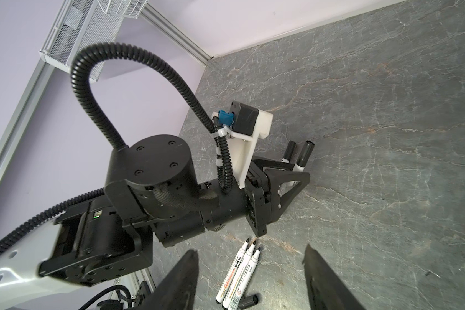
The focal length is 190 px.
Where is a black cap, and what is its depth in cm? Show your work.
Location: (248, 301)
Opposite edges: (238, 305), (258, 298)
Size in the image = √((258 − 238)² + (305 − 298)²) = 21 px
True size ≈ 3.7 cm
Distance = focal length × true size / size in the image = 190 × 3.7 / 21 = 33.5 cm
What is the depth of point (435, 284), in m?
0.187
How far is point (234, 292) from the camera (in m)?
0.329
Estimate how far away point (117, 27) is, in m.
0.465
